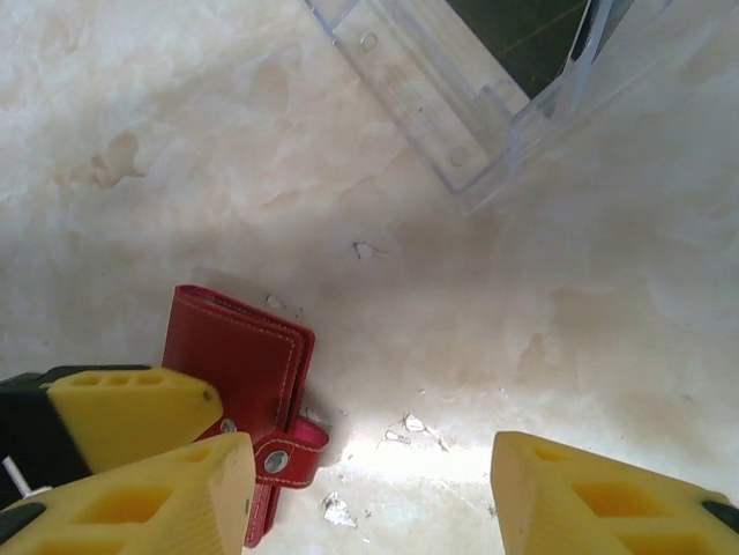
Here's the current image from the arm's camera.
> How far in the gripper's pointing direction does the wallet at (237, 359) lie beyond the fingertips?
Roughly 9.3 centimetres.
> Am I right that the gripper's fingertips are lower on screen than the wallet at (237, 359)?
Yes.
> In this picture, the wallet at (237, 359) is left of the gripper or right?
Left, I think.
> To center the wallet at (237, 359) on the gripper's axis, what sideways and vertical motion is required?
You'd move 5.7 centimetres left and 4.2 centimetres down.
